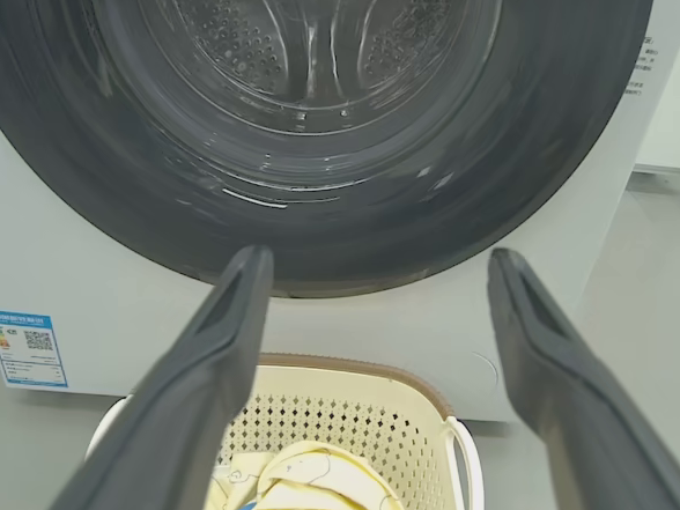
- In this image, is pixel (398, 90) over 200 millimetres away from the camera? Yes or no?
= yes
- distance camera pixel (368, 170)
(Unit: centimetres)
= 46.8
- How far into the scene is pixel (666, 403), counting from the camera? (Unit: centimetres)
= 73.0
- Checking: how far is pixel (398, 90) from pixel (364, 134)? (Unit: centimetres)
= 4.6
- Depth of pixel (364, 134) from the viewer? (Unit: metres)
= 0.472
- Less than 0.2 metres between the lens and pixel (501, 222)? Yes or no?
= no
